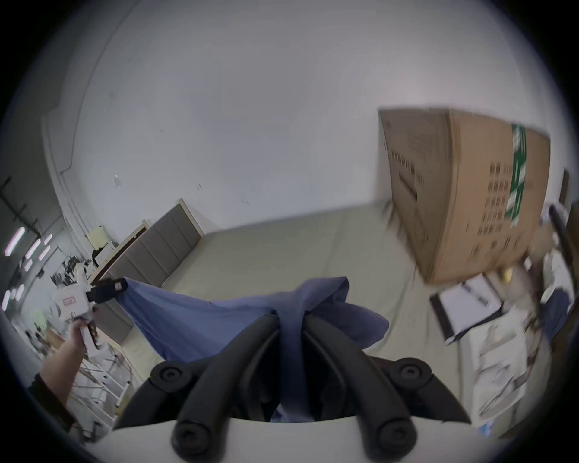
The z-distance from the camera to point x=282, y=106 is 73.6 centimeters.
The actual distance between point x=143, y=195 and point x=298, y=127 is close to 175.9 centimeters.
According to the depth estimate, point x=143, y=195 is 140.6 centimeters from the camera.
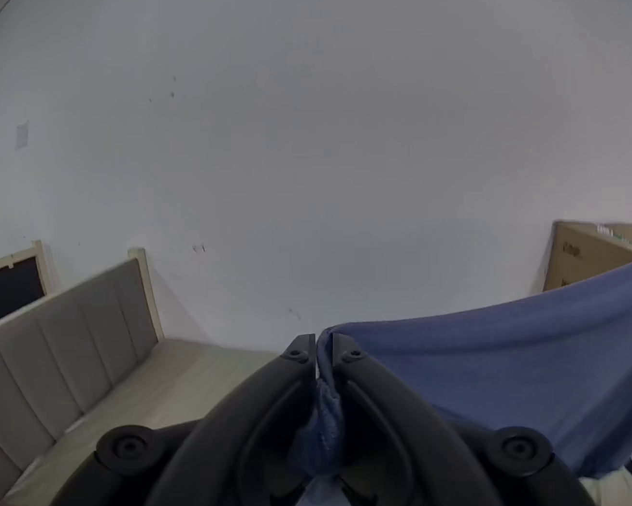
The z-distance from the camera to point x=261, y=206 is 83.5 centimeters.
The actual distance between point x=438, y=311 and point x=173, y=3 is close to 151.6 centimeters.
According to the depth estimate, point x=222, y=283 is 93.6 centimeters from the camera.
